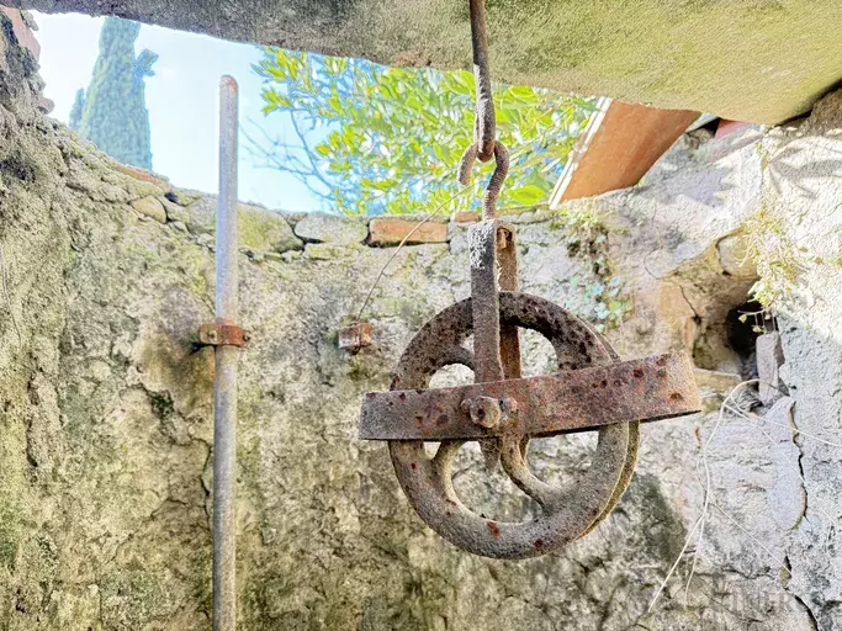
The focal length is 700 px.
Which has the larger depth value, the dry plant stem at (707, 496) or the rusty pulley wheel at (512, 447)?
the dry plant stem

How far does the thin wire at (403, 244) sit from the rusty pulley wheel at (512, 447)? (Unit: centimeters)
64.7 centimeters

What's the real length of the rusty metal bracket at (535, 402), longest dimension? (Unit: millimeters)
258 millimeters

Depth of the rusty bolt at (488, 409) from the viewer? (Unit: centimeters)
53.6 centimeters

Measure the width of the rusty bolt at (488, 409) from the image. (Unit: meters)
0.023 meters

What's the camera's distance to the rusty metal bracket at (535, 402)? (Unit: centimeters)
54.0 centimeters

